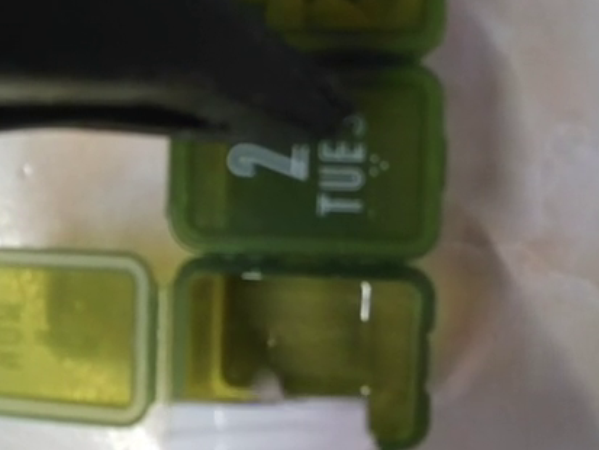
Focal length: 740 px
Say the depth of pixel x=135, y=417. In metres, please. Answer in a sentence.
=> From the viewpoint of this photo, pixel x=135, y=417 is 0.114 metres away.
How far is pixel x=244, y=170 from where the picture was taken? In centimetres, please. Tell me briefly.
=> Along the camera's viewing axis, pixel x=244, y=170 is 10.7 centimetres out.
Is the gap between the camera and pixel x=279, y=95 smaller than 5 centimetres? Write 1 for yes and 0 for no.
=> 0
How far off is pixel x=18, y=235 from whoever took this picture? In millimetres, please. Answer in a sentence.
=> The estimated depth of pixel x=18, y=235 from the camera is 138 millimetres.
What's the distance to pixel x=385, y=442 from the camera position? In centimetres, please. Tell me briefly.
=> The z-distance from the camera to pixel x=385, y=442 is 11.0 centimetres.
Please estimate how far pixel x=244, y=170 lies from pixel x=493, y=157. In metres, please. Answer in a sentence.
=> Pixel x=493, y=157 lies at a distance from pixel x=244, y=170 of about 0.046 metres.
